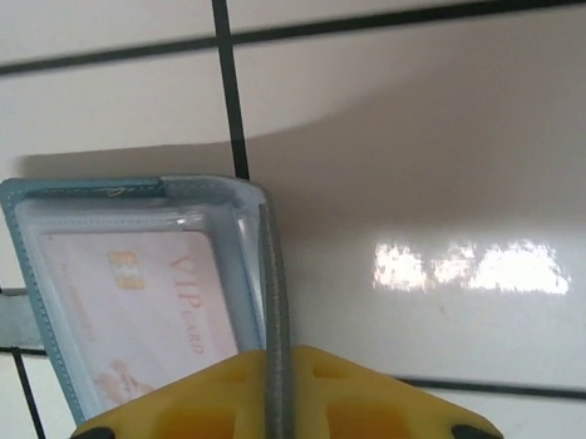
depth at the white credit card at (139,294): 5 inches
